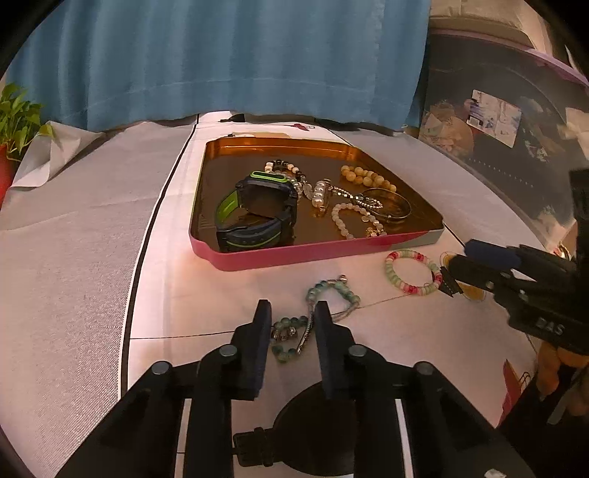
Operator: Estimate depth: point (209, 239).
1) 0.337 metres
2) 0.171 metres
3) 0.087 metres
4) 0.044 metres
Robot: 2
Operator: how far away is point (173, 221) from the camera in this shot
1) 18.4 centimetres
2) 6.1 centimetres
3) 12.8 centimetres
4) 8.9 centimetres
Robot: 1
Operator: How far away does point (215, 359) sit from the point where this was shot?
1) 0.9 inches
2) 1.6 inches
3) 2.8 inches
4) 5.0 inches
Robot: 3
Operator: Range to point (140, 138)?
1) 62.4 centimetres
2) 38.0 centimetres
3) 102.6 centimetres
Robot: 2
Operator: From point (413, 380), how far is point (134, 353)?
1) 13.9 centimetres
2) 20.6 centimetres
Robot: 1
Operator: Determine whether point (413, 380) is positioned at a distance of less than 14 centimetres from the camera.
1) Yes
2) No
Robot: 1
